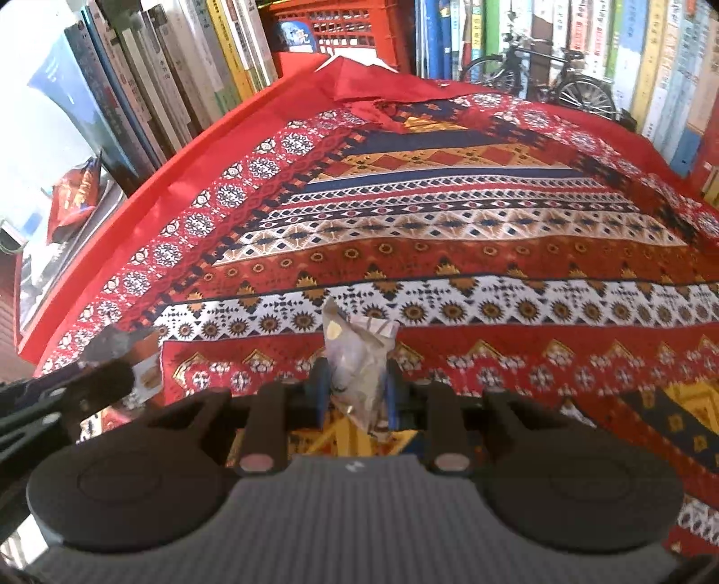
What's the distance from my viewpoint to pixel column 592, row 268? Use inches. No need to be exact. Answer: 7
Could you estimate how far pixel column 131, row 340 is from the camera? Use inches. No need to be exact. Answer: 6
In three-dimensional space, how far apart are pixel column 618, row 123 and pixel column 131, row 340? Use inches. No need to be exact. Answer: 17
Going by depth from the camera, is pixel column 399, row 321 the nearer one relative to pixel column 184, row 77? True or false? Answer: true
